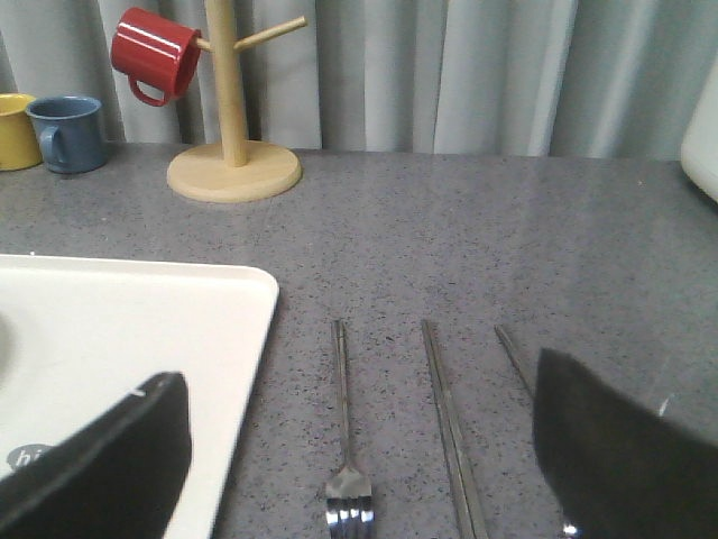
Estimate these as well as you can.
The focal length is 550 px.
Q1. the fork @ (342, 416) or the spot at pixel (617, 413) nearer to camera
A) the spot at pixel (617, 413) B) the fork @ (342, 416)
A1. A

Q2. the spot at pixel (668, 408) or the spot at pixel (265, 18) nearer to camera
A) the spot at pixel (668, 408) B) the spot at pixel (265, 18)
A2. A

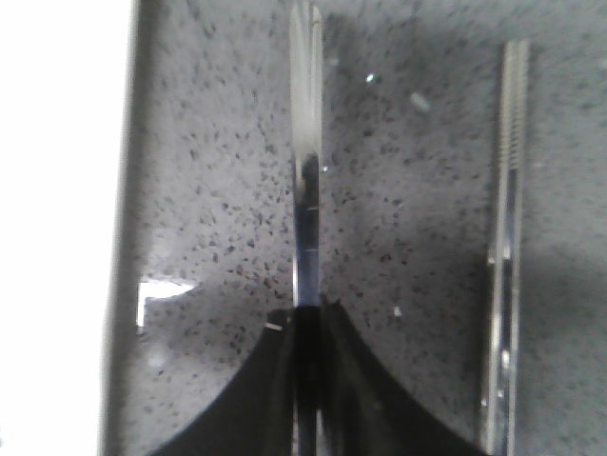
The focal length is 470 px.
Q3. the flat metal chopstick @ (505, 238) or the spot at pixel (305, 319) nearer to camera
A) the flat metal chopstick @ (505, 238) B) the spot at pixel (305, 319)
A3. B

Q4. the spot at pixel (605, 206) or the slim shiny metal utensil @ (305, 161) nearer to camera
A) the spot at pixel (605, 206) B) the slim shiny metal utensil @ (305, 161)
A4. B

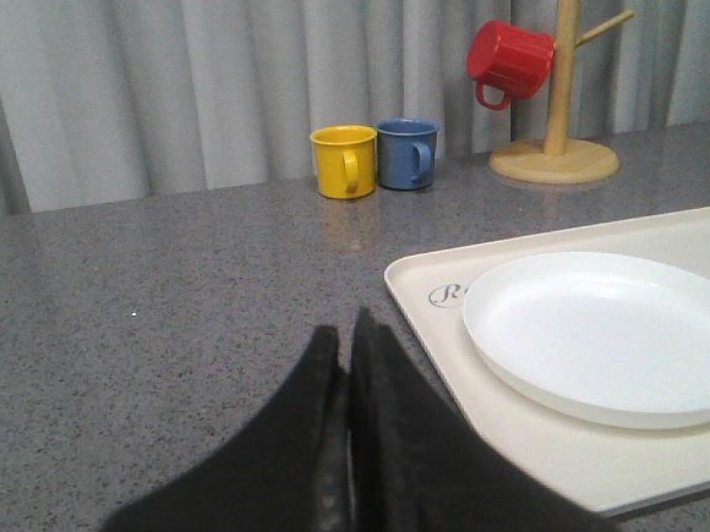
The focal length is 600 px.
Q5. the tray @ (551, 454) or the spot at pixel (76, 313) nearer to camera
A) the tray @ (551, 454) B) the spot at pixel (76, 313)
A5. A

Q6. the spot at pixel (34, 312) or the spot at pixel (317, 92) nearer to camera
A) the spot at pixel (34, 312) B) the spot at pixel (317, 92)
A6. A

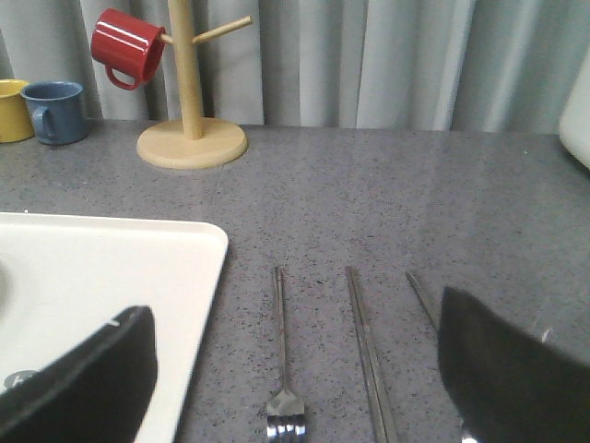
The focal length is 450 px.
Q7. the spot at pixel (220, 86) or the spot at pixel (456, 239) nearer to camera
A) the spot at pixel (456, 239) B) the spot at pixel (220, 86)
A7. A

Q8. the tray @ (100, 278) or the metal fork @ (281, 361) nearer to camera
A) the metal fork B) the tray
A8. A

